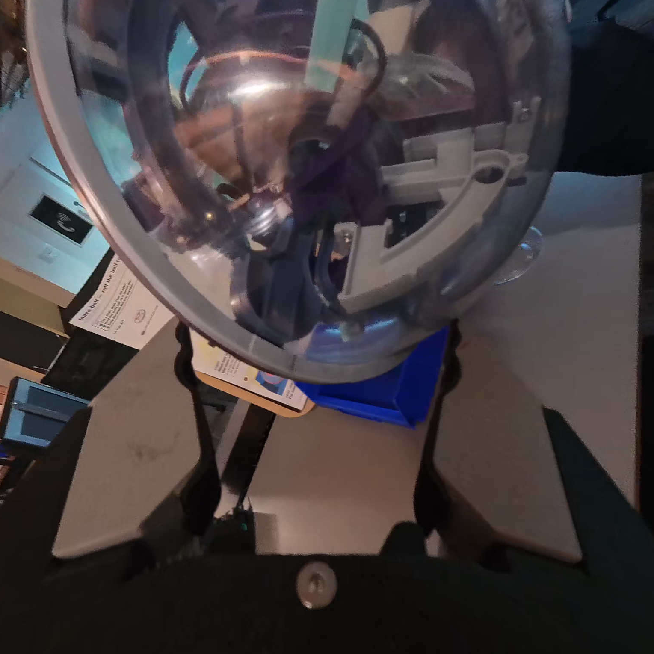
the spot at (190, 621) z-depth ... 4.4 cm
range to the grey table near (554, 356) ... 43.4 cm
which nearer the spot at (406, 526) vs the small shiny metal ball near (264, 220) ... the spot at (406, 526)
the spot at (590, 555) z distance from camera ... 5.6 cm
